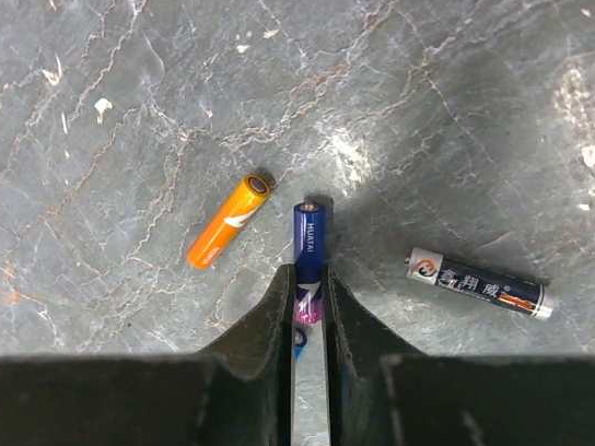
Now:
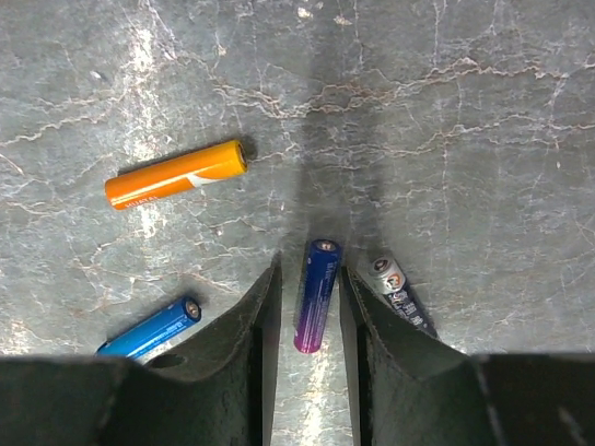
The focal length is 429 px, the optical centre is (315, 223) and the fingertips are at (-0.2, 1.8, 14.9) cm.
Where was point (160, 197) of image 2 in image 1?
[222, 247]
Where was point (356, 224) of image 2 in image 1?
[391, 201]
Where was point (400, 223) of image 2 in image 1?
[434, 179]
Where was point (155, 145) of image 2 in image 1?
[208, 208]
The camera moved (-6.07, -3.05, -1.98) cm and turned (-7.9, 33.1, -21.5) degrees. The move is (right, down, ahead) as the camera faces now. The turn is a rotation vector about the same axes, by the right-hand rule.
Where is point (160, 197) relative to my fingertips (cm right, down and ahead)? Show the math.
Same point in image 1: (222, 247)
Lens distortion: small
With the camera's turn undone = (222, 247) rotated by (7.9, -33.1, 21.5) degrees = (-104, 75)
Shift in x = -104 - 160 = -264 px
Pixels from centre = -104 - 315 = -419 px
Depth = (focal length × move right - pixels from centre × move ahead) / shift = (429 × (-6.07) - (-419) × (-1.98)) / (-264) = (-2604.03 - 829.62) / (-264) = -3433.65 / (-264) = 13.0 cm
Right of the camera = (x - centre x) × depth / focal length = (160 - 315) × 13.0 / 429 = -4.7 cm
Down from the camera = (y - centre y) × depth / focal length = (197 - 223) × 13.0 / 429 = -0.8 cm
From the fingertips = (right, down, depth) - fingertips = (-4.7, -0.8, 13.0) - (-0.2, 1.8, 14.9) = (-4.5, -2.6, -1.9) cm
Between the fingers? no
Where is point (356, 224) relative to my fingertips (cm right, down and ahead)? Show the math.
Same point in image 1: (391, 201)
Lens distortion: small
With the camera's turn undone = (391, 201) rotated by (7.9, -33.1, 21.5) degrees = (153, 120)
Shift in x = 153 - 356 = -203 px
Pixels from centre = 153 - 315 = -162 px
Depth = (focal length × move right - pixels from centre × move ahead) / shift = (429 × (-6.07) - (-162) × (-1.98)) / (-203) = (-2604.03 - 320.76) / (-203) = -2924.79 / (-203) = 14.4 cm
Right of the camera = (x - centre x) × depth / focal length = (356 - 315) × 14.4 / 429 = 1.4 cm
Down from the camera = (y - centre y) × depth / focal length = (224 - 223) × 14.4 / 429 = 0.0 cm
From the fingertips = (right, down, depth) - fingertips = (1.4, 0.0, 14.4) - (-0.2, 1.8, 14.9) = (1.6, -1.8, -0.5) cm
Between the fingers? maybe
